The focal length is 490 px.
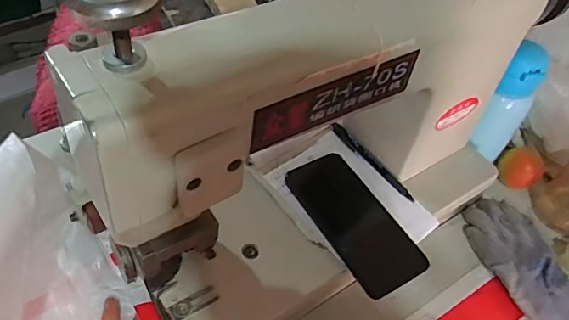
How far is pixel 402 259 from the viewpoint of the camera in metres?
0.511

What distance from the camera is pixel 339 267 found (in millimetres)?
502

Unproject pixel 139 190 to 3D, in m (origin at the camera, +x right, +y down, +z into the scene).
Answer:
(-0.097, 0.020, 0.321)

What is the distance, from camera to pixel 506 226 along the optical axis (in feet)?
1.978

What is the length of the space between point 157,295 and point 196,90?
242 mm

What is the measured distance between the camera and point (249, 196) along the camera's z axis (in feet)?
1.765

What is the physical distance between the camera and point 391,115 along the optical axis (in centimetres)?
54.8

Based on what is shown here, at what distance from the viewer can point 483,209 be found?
62.3 centimetres

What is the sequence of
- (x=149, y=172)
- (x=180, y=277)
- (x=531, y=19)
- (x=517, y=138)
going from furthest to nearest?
(x=517, y=138), (x=531, y=19), (x=180, y=277), (x=149, y=172)

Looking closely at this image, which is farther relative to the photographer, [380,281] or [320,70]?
[380,281]

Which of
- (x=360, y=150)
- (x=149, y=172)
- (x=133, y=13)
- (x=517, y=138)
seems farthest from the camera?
(x=517, y=138)

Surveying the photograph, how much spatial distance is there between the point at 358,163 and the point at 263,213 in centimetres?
13.5

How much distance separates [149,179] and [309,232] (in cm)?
24.5

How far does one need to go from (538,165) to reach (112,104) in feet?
1.899

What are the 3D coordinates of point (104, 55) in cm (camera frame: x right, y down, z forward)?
(-11.2, -6.5, 29.7)

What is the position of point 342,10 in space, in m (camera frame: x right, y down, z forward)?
(0.045, -0.116, 0.383)

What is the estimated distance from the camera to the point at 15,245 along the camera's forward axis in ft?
1.070

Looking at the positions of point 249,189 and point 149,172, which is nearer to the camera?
point 149,172

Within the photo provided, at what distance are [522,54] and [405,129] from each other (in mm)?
164

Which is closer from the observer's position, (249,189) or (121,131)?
(121,131)

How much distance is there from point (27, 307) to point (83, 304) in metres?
0.052

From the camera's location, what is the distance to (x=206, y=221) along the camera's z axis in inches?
17.01

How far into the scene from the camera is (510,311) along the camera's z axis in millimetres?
547
